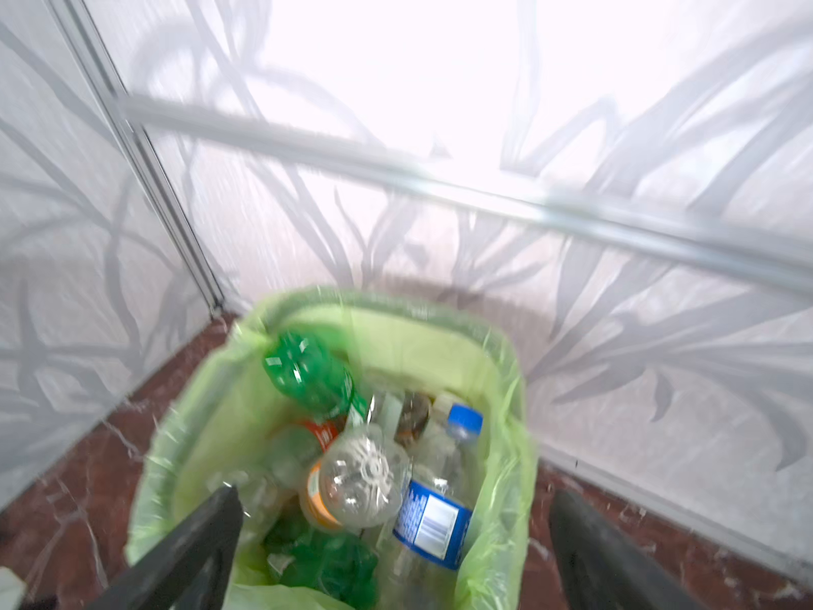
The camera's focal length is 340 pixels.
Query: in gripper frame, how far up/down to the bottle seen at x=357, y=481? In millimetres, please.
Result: 136 millimetres down
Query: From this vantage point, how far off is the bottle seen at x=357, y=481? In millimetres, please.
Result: ~256 millimetres
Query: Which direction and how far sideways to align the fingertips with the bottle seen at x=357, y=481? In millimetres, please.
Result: 22 millimetres left
